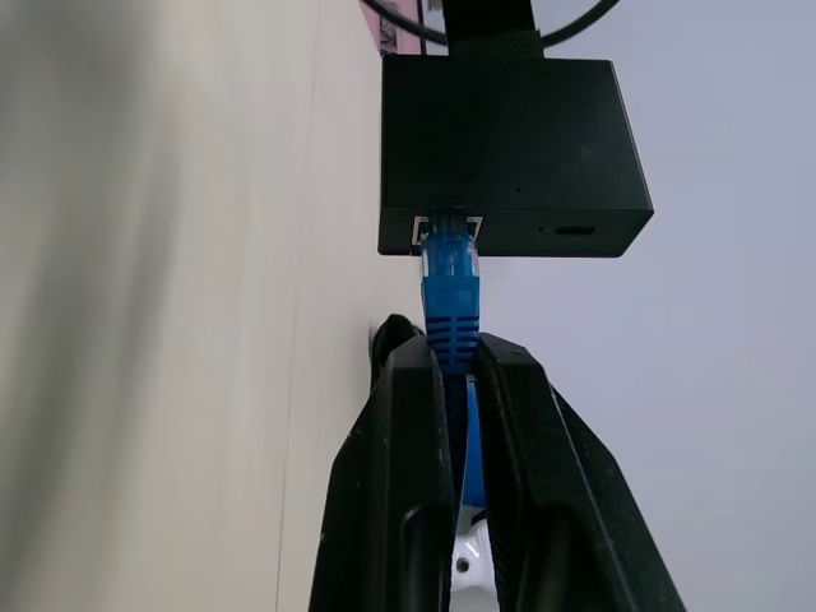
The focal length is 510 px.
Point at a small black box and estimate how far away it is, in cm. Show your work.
Location: (519, 145)
Endpoints: (381, 155), (637, 158)
Span in the image = √((637 - 381)² + (158 - 155)²) = 256 px
Physical span ≈ 5.6 cm
Depth = focal length · physical span / span in the image = 510 · 5.6 / 256 = 11.2 cm
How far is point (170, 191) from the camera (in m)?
0.240
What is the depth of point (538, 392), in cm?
7.2
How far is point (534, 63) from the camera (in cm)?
11.9
